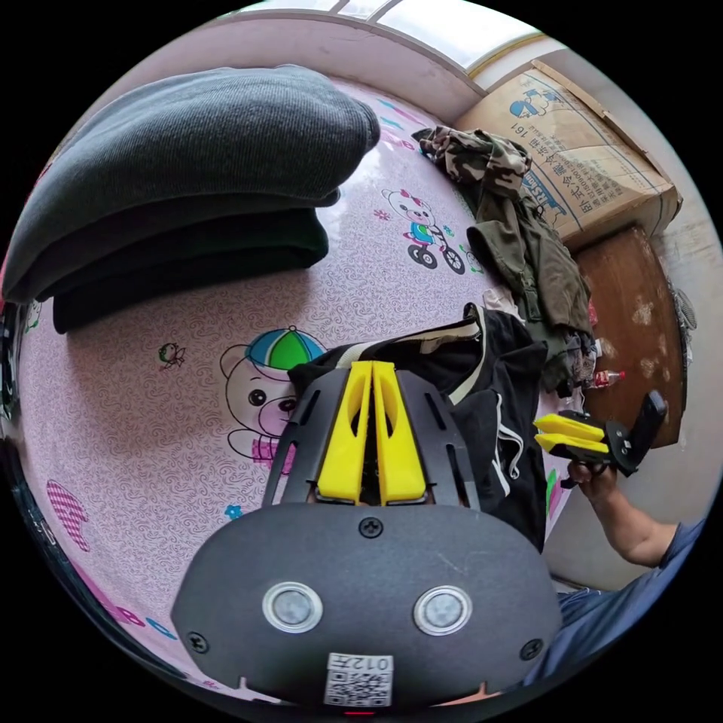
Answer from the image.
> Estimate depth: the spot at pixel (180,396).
13.3cm
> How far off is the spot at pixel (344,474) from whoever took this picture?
6.6cm
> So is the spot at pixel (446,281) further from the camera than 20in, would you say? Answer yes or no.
No
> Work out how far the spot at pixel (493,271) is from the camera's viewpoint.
39.1cm
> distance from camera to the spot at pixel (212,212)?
9.6cm
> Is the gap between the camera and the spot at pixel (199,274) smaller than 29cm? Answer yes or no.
Yes
